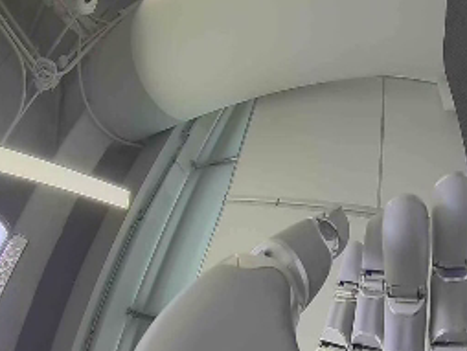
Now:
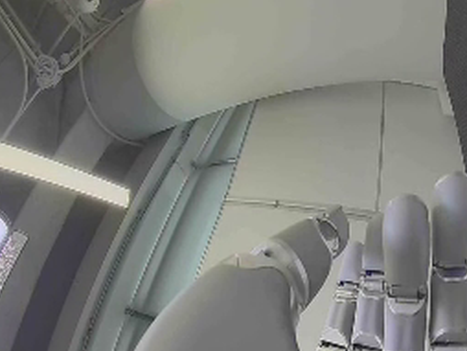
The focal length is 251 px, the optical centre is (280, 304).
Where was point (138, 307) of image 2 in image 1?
[140, 308]
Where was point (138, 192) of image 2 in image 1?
[138, 193]
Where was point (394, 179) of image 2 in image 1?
[395, 175]
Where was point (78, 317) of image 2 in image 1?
[79, 319]
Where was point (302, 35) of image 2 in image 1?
[301, 32]
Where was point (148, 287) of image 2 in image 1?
[149, 288]
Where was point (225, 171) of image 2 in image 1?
[225, 170]
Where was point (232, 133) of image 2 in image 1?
[232, 132]
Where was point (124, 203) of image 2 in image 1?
[124, 204]
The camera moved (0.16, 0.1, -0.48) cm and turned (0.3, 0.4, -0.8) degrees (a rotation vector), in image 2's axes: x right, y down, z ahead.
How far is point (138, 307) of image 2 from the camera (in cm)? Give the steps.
In image 1: (140, 308)
Lens distortion: too large to triangulate
Depth by eye ≈ 171.8 cm
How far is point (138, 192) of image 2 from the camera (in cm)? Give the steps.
In image 1: (138, 193)
Lens distortion: too large to triangulate
Depth by eye ≈ 151.2 cm
